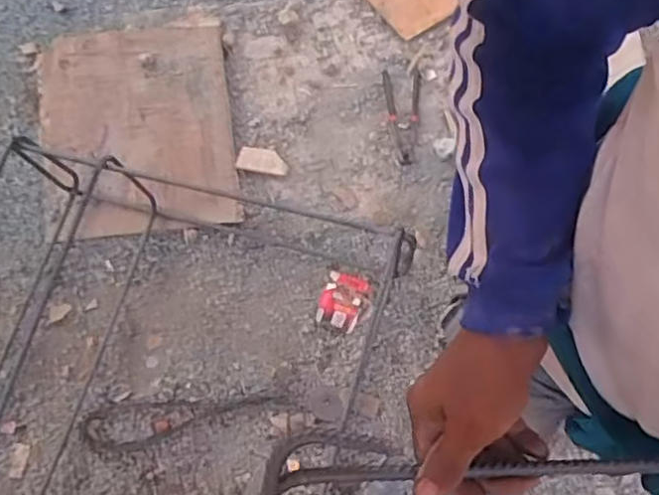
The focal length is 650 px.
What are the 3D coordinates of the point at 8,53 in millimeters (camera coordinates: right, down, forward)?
(-693, -420, 1443)

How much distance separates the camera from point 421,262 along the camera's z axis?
4.403ft

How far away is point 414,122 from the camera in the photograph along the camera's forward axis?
4.672 feet

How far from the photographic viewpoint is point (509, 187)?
365 millimetres

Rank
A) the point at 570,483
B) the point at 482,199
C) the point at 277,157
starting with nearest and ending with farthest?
the point at 482,199 < the point at 570,483 < the point at 277,157

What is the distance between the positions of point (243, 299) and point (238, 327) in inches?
2.28

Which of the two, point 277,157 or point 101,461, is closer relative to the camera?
point 101,461

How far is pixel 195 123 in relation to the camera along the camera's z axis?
4.612 feet

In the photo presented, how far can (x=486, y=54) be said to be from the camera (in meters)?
0.362

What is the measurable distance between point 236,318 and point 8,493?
0.522 m

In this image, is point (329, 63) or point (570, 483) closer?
point (570, 483)

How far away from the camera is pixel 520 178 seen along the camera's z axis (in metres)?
0.364

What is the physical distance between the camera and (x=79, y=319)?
4.297 feet

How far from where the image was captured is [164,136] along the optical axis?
1.383 metres

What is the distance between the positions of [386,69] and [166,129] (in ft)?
1.656

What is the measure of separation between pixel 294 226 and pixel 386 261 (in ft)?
0.684

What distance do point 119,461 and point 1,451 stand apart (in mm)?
224

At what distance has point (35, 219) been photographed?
1.349 meters

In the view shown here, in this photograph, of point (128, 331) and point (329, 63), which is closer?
point (128, 331)

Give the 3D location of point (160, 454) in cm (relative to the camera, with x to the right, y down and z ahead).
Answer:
(-32.1, 39.4, 124.9)

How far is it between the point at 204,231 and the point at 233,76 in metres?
0.370

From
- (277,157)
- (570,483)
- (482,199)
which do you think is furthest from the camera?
(277,157)

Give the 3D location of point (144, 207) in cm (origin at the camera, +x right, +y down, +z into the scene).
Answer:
(-37.1, -8.1, 132.4)
